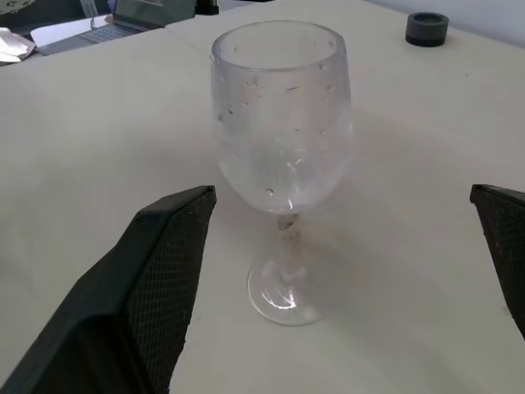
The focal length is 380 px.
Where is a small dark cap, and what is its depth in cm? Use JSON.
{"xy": [427, 28], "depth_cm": 60.4}
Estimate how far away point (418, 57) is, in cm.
61.2
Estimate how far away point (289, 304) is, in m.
0.271
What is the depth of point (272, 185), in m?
0.185
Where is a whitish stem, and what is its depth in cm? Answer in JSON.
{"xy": [287, 234], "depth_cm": 24.7}
